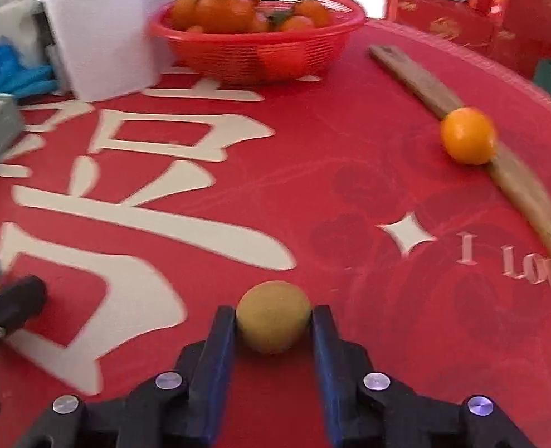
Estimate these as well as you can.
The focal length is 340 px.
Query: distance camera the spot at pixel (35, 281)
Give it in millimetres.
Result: approximately 123 millimetres
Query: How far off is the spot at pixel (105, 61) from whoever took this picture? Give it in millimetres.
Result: approximately 214 millimetres
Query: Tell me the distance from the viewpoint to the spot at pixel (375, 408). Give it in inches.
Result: approximately 2.8 inches
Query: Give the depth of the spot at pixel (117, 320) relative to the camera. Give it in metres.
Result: approximately 0.128 metres
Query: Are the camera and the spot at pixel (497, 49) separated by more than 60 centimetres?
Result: yep
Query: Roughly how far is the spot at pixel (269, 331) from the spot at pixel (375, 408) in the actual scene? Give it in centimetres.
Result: approximately 4.6 centimetres
